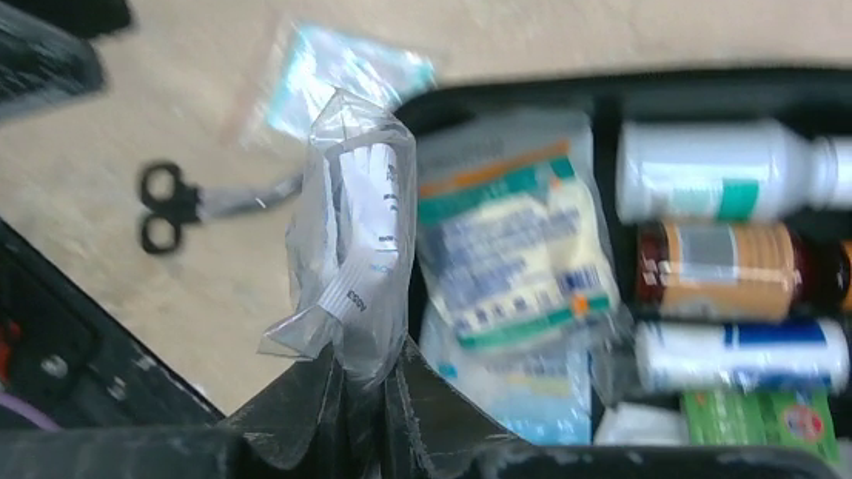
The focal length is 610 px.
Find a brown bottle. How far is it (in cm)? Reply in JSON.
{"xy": [714, 271], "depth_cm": 25.5}
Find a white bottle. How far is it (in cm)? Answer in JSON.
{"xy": [734, 171], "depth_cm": 25.4}
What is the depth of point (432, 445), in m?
0.07
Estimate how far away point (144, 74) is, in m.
0.41
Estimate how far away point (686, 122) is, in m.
0.27
